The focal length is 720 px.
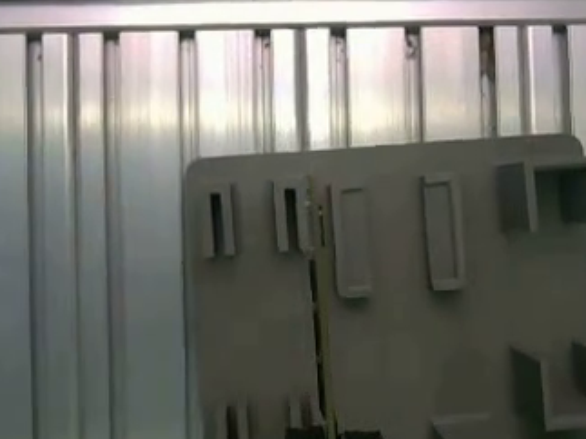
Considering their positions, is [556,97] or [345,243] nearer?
[345,243]

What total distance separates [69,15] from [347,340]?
22.1cm

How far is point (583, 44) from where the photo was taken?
381 mm

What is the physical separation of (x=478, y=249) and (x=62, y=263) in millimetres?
214

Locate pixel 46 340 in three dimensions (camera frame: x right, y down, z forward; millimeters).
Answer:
(-127, 62, 372)

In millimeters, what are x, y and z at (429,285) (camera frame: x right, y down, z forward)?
(69, 33, 369)

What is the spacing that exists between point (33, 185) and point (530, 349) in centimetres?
27.1

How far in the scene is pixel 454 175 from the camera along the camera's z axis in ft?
1.194

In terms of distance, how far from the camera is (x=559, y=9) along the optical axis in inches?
14.96

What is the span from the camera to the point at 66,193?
372 mm

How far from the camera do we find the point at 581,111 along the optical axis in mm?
382

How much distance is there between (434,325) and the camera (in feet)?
1.218

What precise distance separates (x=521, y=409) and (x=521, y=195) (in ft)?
0.370

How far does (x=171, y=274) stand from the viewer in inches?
14.72

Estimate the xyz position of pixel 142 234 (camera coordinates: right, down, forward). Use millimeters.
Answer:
(-78, 8, 374)

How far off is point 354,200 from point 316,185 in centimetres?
2.1

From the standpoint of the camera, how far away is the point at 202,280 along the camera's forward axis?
367 millimetres

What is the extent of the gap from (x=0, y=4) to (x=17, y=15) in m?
0.012

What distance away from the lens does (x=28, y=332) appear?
371mm
